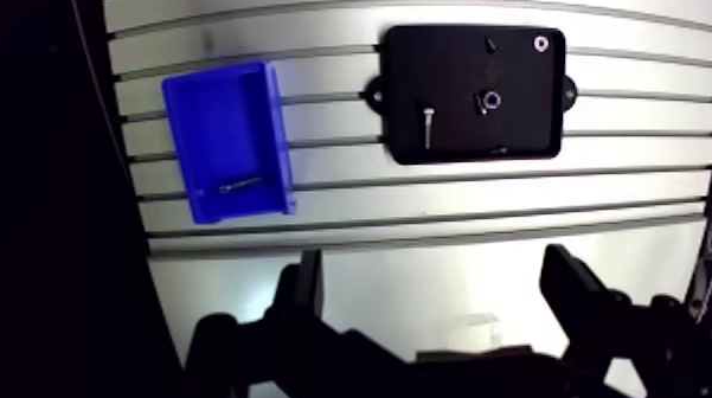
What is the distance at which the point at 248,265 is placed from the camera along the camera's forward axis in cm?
53.9

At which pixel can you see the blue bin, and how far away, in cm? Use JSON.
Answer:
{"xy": [228, 122], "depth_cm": 48.1}

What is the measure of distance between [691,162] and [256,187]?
0.587m

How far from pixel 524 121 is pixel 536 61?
0.233ft

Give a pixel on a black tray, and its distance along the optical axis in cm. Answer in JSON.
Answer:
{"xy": [453, 68], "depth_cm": 46.5}

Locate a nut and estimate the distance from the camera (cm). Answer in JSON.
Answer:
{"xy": [491, 101], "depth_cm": 47.6}

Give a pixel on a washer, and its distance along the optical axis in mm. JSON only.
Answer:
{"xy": [540, 43], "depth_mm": 454}

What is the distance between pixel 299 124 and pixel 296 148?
27 mm

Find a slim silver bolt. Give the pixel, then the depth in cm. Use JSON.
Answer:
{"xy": [428, 123], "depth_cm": 47.8}

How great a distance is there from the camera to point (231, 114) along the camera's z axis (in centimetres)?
47.8

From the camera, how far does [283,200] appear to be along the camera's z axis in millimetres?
443

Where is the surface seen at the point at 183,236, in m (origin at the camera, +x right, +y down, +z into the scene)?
(-0.215, 0.046, 0.536)

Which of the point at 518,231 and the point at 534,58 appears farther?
the point at 518,231

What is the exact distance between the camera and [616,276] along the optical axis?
56.1 centimetres

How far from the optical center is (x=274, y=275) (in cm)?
54.6

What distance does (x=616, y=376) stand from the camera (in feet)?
2.100

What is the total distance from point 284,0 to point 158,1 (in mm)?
142

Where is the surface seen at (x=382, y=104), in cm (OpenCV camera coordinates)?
(2.7, -9.9, 47.3)

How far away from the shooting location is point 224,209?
48.7cm

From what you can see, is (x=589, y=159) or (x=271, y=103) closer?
(x=271, y=103)

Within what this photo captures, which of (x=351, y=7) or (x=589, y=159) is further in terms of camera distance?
(x=589, y=159)

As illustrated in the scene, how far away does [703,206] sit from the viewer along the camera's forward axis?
1.776ft
